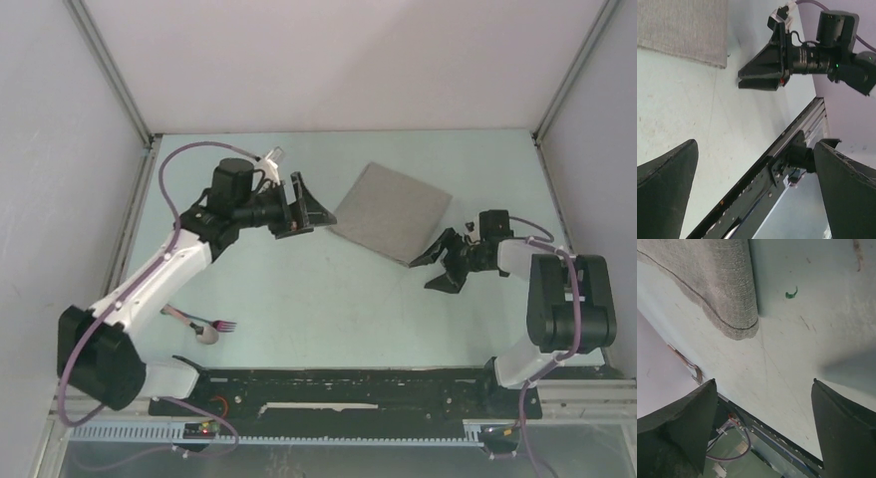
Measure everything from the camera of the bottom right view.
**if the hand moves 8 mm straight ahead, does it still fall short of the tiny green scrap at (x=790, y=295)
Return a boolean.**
True

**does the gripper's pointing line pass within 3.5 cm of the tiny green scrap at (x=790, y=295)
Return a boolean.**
False

